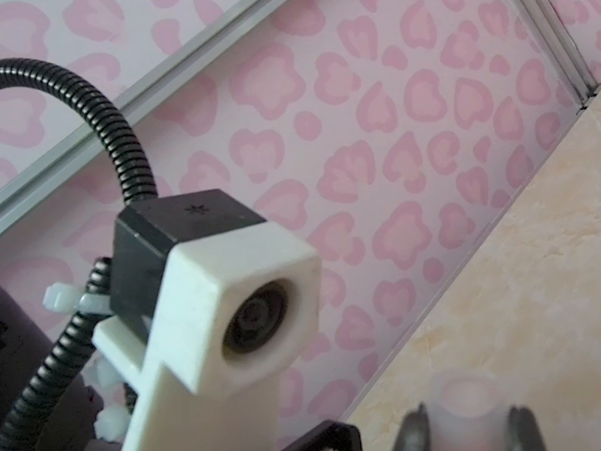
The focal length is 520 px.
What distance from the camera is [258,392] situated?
169 millimetres

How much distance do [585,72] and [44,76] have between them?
2.527ft

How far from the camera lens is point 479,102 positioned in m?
0.729

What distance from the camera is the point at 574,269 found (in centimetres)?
49.0

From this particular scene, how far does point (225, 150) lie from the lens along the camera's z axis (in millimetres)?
666

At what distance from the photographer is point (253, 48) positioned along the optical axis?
655 mm

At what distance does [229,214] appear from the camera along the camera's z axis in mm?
153

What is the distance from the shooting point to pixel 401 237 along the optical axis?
0.730 m

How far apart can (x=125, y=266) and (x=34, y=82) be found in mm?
88

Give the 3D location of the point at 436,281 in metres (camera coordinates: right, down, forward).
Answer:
(0.198, 0.078, 0.750)

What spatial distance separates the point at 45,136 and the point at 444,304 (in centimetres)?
46.1

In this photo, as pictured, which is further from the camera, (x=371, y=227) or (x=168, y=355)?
(x=371, y=227)

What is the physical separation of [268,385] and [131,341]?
39 mm

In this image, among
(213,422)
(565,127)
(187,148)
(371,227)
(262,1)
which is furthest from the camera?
(565,127)

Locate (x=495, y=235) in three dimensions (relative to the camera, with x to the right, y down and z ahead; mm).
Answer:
(251, 16, 647)

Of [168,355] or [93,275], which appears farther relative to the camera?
[93,275]

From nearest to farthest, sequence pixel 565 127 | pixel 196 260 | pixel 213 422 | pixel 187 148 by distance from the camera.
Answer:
1. pixel 196 260
2. pixel 213 422
3. pixel 187 148
4. pixel 565 127

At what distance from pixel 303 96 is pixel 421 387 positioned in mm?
356

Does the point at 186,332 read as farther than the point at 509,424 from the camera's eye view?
Yes

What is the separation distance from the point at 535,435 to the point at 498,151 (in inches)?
28.70

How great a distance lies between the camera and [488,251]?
0.635 metres

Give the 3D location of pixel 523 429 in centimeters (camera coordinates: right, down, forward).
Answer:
(3.5, 3.1, 8.1)

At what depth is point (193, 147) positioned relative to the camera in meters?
0.658
